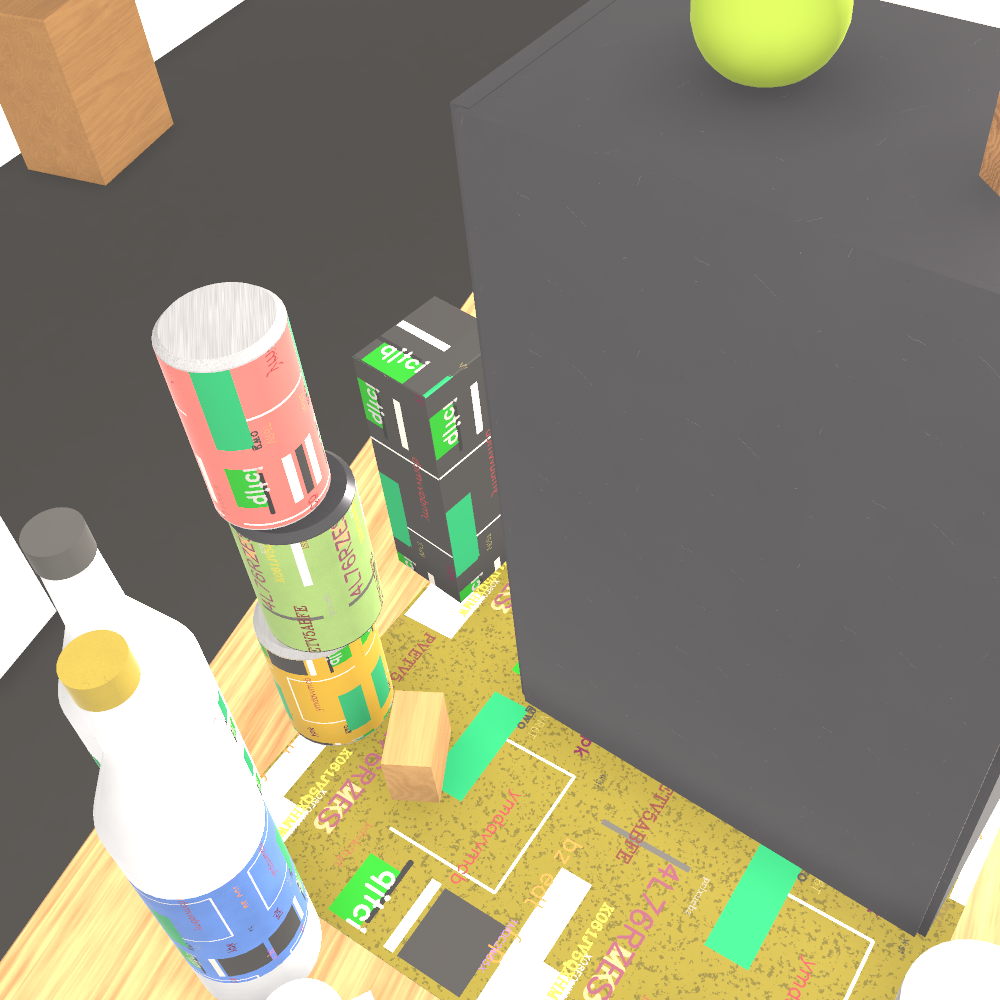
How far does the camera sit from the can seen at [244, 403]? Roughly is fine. around 58 cm
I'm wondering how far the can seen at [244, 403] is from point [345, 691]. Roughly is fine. around 25 cm
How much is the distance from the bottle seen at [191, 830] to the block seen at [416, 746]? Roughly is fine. around 22 cm
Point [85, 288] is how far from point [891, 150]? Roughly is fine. around 251 cm
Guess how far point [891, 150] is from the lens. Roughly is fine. around 45 cm
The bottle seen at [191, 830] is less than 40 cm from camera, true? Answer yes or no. no
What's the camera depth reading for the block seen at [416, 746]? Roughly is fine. around 75 cm
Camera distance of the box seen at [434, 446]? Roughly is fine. around 76 cm
